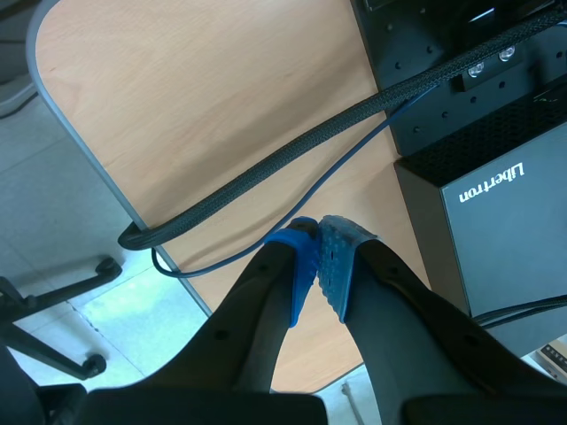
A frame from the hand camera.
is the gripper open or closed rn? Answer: It's closed or very nearly closed, with the fingertips together.
the surface at column 54, row 81 further than 60 centimetres from cam
(Y/N) Answer: N
please estimate depth for the surface at column 406, row 311
Measure in centimetres. Answer: 7.8 centimetres
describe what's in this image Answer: A gripper with blue fingertips is over a light wood tabletop with a black braided cable and a thin blue cable running across it, next to black equipment on the right and a tiled floor below.
Find the depth of the surface at column 52, row 224. Measure in centimetres. Answer: 104.5 centimetres
How much distance separates the camera from the black box located at column 495, row 195? Measure in centimetres. Answer: 27.9 centimetres
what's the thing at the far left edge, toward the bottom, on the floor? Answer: It looks like the black base of an office chair with casters.
